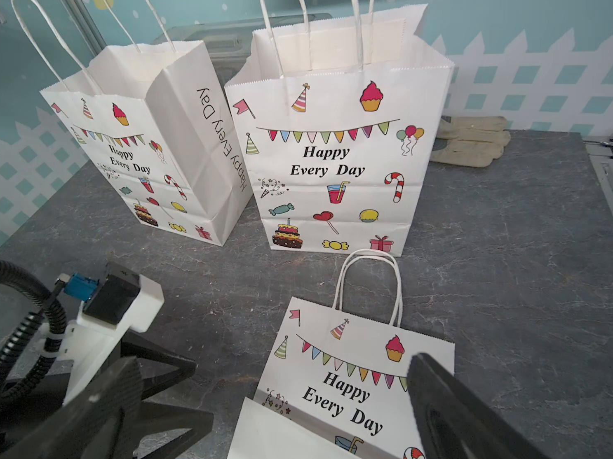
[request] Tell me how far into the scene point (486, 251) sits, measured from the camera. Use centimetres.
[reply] Roughly 44.6 cm from the viewpoint.
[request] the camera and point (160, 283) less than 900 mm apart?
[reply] Yes
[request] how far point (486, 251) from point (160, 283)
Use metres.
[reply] roughly 0.523 m
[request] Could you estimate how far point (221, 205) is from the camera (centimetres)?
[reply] Roughly 46.4 cm.
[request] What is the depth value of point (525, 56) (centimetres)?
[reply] Roughly 52.9 cm from the viewpoint.
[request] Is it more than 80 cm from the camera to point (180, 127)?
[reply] No
